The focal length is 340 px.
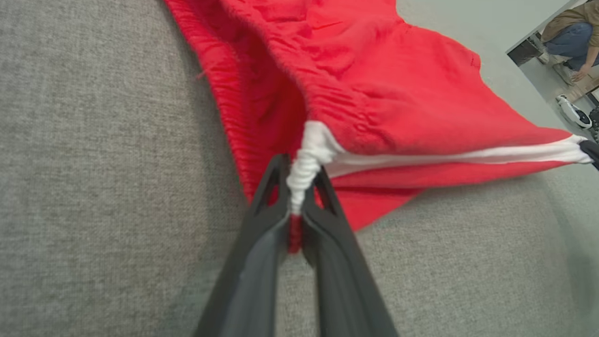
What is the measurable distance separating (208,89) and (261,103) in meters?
0.03

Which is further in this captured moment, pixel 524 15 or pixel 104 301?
pixel 524 15

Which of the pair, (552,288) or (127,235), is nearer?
(127,235)

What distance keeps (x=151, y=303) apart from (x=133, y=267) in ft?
0.04

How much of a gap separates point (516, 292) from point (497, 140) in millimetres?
96

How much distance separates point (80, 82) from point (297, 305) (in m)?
0.11

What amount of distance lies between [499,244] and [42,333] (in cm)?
24.0

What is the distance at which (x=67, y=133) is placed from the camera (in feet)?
0.33

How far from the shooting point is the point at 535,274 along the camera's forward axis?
23.6 cm

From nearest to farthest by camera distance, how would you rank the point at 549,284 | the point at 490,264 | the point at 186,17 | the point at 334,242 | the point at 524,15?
the point at 334,242, the point at 186,17, the point at 490,264, the point at 549,284, the point at 524,15

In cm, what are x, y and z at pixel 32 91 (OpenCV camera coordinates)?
(-8.6, -2.5, 10.0)

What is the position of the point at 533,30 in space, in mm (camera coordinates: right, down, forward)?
(763, -450, 1062)

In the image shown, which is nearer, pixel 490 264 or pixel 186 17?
pixel 186 17

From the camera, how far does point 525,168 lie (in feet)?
0.79

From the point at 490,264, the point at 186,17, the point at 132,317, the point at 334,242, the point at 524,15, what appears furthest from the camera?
the point at 524,15

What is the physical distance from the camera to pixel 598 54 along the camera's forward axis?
2.54 m

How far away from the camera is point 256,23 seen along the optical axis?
0.440 ft

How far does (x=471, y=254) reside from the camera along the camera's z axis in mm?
198

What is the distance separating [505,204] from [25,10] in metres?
0.29

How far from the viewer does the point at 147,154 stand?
0.11 meters

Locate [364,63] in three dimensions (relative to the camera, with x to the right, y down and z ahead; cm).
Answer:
(3.7, -5.9, 18.5)

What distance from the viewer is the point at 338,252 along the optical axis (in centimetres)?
7.1

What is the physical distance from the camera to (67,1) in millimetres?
120
